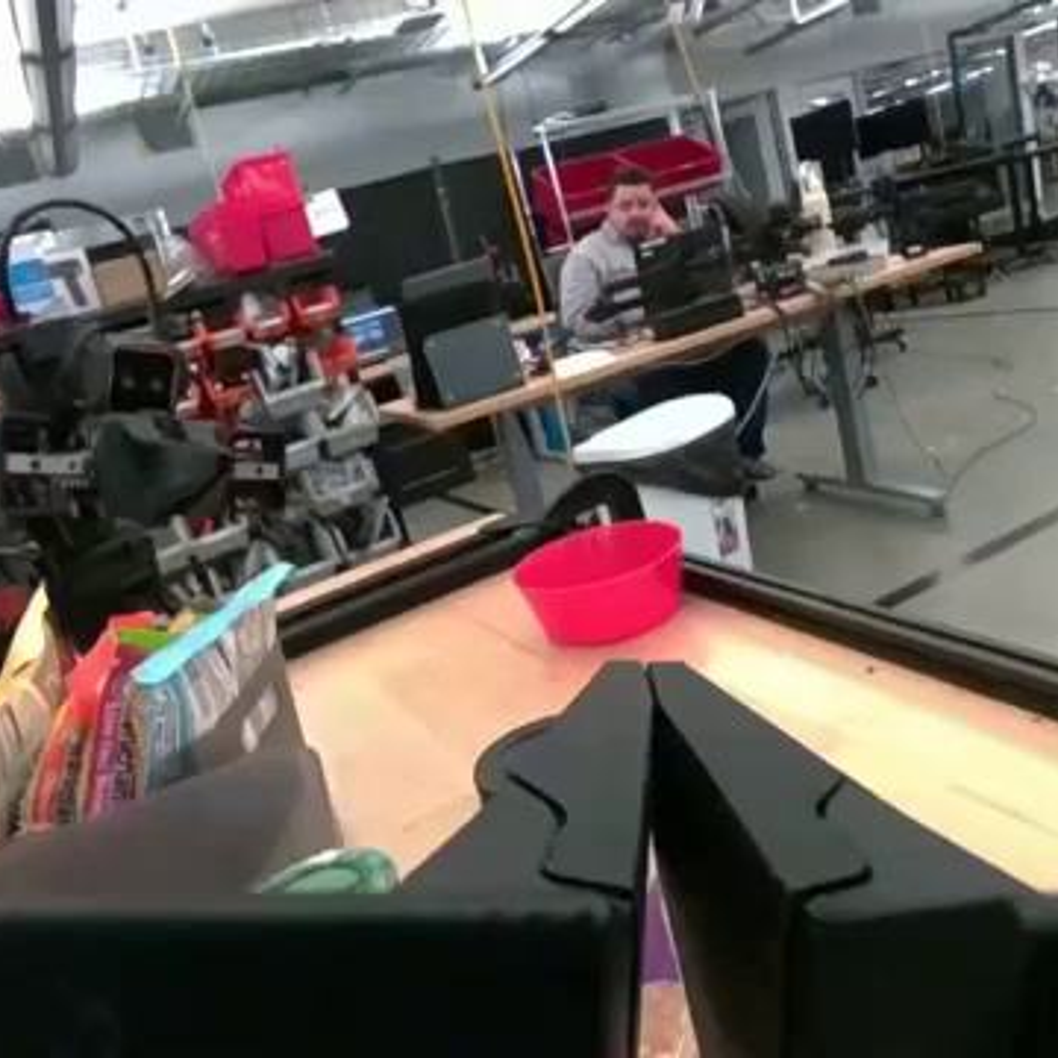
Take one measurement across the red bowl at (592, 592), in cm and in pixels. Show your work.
Real size ≈ 10.2 cm
Edges: (524, 598), (681, 572)
Size in pixels = √((681 − 524)² + (598 − 572)²) = 159 px
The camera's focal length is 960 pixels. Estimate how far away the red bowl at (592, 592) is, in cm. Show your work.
Distance from the camera = focal length × real size / size in pixels = 960 × 10.2 / 159 = 61.6 cm
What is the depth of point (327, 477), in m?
2.36
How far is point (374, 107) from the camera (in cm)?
486.3
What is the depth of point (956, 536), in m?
2.74
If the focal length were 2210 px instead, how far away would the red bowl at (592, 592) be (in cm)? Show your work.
Distance from the camera = focal length × real size / size in pixels = 2210 × 10.2 / 159 = 141.8 cm
